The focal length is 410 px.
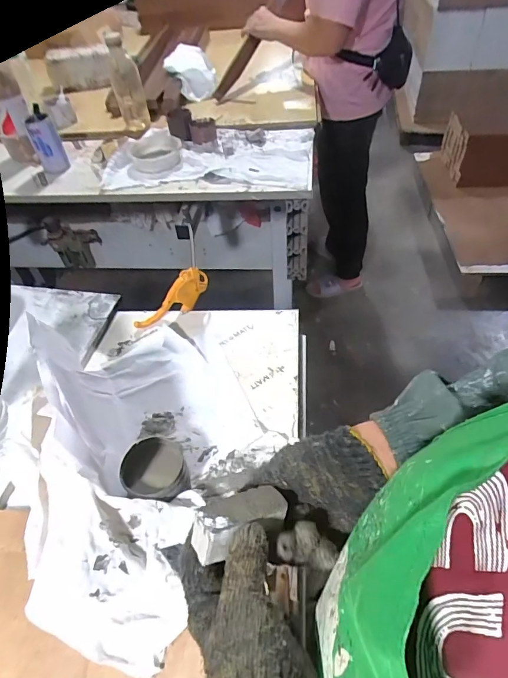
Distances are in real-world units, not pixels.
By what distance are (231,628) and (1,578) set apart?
0.903 ft

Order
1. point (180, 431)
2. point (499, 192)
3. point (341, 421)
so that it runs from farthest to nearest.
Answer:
point (499, 192) > point (341, 421) > point (180, 431)

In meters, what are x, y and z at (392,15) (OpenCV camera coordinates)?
(0.362, -0.848, 1.080)

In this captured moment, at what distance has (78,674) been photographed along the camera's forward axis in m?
0.341

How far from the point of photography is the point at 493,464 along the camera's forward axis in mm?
190

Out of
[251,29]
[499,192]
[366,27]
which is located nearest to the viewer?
[366,27]

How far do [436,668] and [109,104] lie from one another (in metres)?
1.484

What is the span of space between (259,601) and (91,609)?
0.609 feet

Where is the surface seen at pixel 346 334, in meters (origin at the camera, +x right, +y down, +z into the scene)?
(0.404, -0.019, 1.793)

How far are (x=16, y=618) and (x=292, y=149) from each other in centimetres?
100.7

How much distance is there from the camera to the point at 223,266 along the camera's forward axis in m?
1.626

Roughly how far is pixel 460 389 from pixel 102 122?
1.291 metres

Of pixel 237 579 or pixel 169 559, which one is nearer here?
pixel 237 579

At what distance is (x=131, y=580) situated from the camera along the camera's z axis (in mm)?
372

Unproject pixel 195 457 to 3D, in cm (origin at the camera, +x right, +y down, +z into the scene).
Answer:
(-6.7, 13.6, 47.4)

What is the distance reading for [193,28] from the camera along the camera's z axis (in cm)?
179.7

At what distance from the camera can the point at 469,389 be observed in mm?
359

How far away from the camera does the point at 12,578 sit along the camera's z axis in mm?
397

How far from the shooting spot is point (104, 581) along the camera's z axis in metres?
0.363

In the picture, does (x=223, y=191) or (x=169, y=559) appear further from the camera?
(x=223, y=191)

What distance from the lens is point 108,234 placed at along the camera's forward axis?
60.98 inches

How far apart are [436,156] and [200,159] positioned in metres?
1.895

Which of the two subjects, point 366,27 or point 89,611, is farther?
point 366,27
